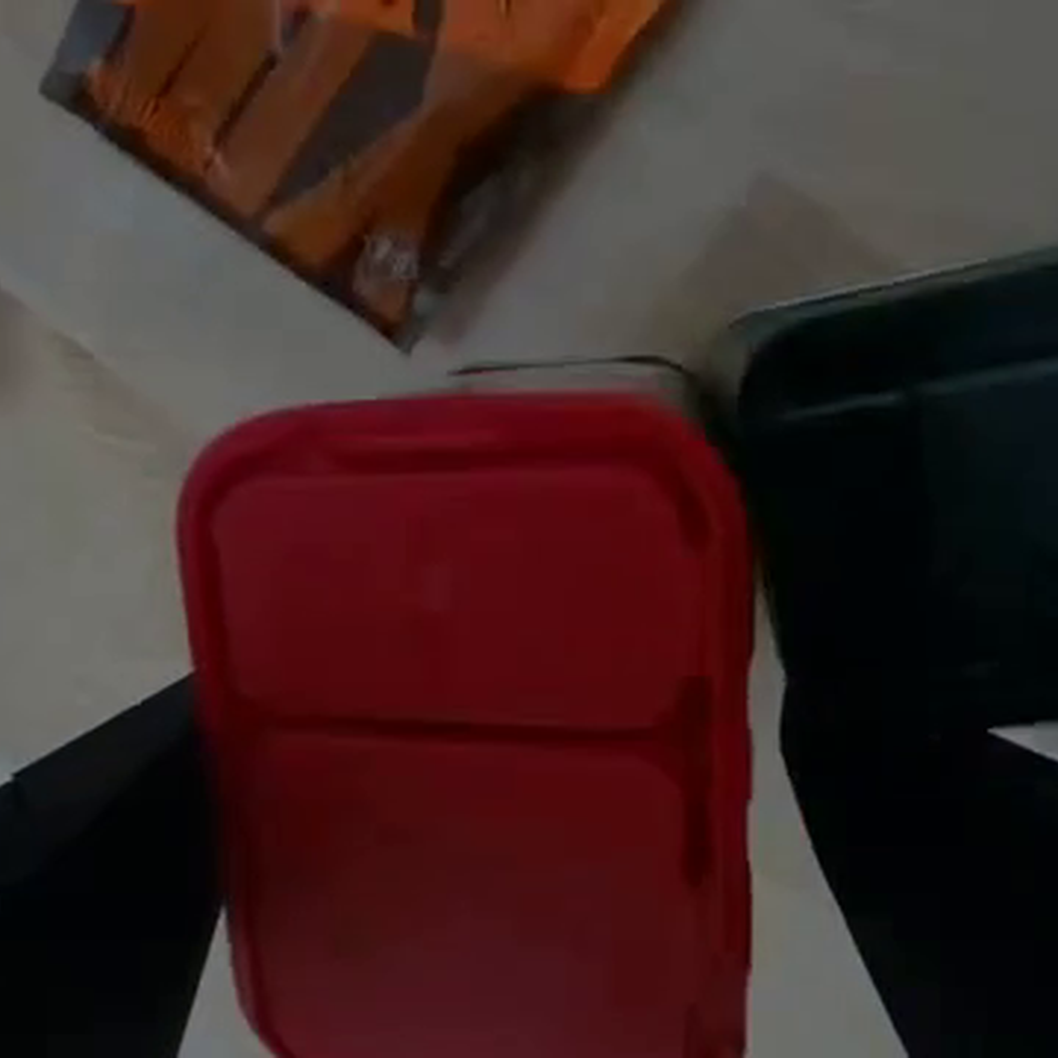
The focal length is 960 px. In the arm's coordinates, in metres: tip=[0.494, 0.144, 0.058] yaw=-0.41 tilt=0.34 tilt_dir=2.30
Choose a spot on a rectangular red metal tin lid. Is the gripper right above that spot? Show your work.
Rectangular red metal tin lid: pixel (468, 706)
Where the gripper would land: (519, 696)
Offset right in the image ≈ 0.001 m
Offset up in the image ≈ 0.010 m
Image right, in the arm's axes = (cos(yaw), sin(yaw)) = (cos(-0.41), sin(-0.41)) = (0.917, -0.399)
Image up, in the arm's axes = (-sin(yaw), cos(yaw)) = (0.399, 0.917)
Move = offset right × image right + offset up × image up = 0.001 × (0.917, -0.399) + 0.010 × (0.399, 0.917) = (0.005, 0.009) m
New position = tip + move = (0.494, 0.144) + (0.005, 0.009) = (0.499, 0.153) m
Distance to move = √(0.005² + 0.009²) = 0.010 m
Lined up (within 0.02 m)? 0.010 < 0.02, so yes
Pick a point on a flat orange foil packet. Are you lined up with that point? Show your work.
Flat orange foil packet: pixel (362, 107)
Where the gripper would land: (519, 696)
Offset right in the image ≈ -0.029 m
Offset up in the image ≈ 0.070 m
Image right, in the arm's axes = (cos(yaw), sin(yaw)) = (cos(-0.41), sin(-0.41)) = (0.917, -0.399)
Image up, in the arm's axes = (-sin(yaw), cos(yaw)) = (0.399, 0.917)
Move = offset right × image right + offset up × image up = -0.029 × (0.917, -0.399) + 0.070 × (0.399, 0.917) = (0.001, 0.076) m
New position = tip + move = (0.494, 0.144) + (0.001, 0.076) = (0.495, 0.220) m
Distance to move = √(0.001² + 0.076²) = 0.076 m
Lined up (within 0.02 m)? 0.076 ≥ 0.02, so no
